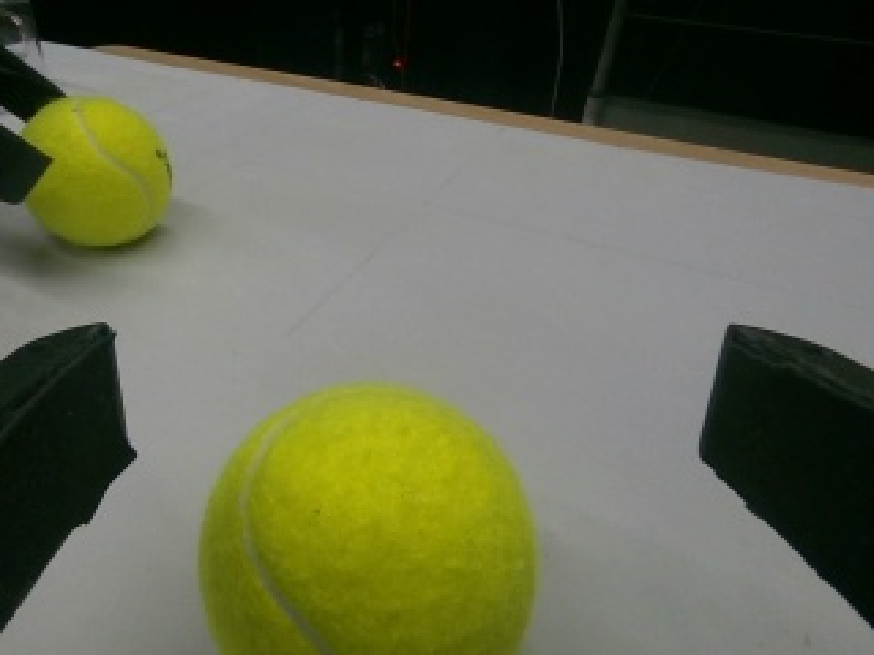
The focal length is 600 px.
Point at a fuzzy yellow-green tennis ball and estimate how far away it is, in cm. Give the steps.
Position in the image: (99, 197)
Edges: (96, 99), (96, 244)
Size in pixels = 244 - 99 = 145 px
Real size ≈ 6.0 cm
Distance from the camera = focal length * real size / size in pixels = 600 * 6.0 / 145 = 24.8 cm
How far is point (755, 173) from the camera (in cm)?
37.1
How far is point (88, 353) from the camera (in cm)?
8.0
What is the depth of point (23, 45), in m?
0.425
